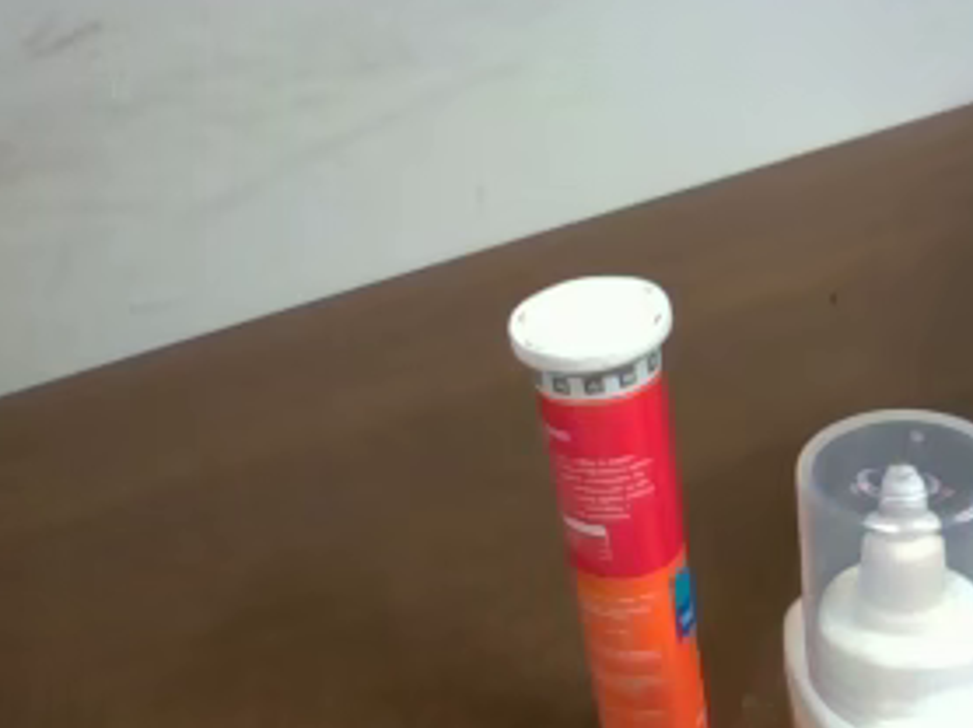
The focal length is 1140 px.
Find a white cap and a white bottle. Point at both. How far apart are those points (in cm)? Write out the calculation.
White cap: pixel (589, 323), depth ≈ 24.0 cm
White bottle: pixel (901, 691), depth ≈ 18.0 cm
Gap across the image ≈ 7.4 cm
Depth gap = 24.0 - 18.0 = 6.0 cm
Distance = sqrt(gap across the image^2 + depth gap^2) = sqrt(7.4^2 + 6.0^2) = 9.5 cm
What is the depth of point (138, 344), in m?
0.630
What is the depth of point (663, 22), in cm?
59.7
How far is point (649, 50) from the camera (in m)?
0.603
